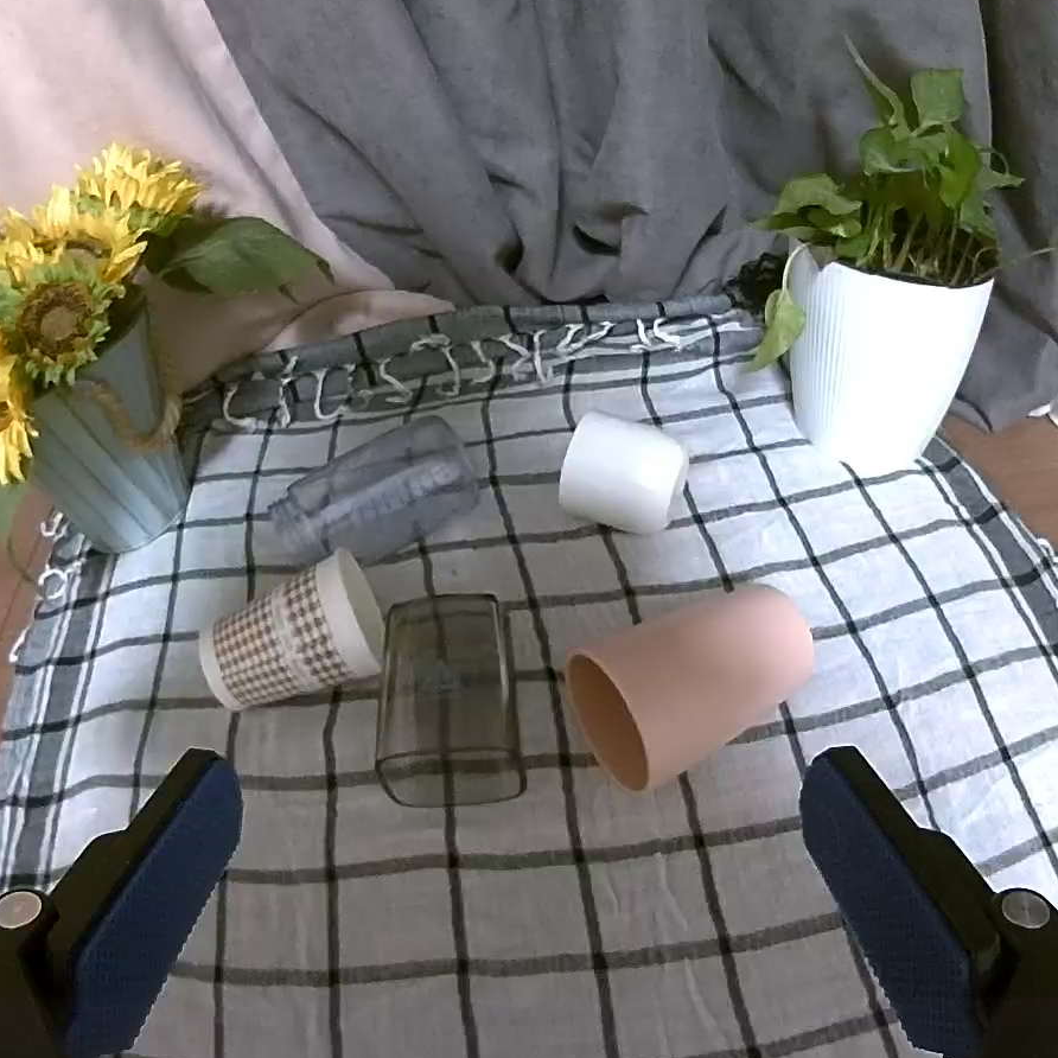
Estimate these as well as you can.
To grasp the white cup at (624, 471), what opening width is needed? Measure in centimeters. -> 7.2
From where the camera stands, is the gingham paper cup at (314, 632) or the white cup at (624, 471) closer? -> gingham paper cup
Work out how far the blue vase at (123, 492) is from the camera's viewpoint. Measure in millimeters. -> 463
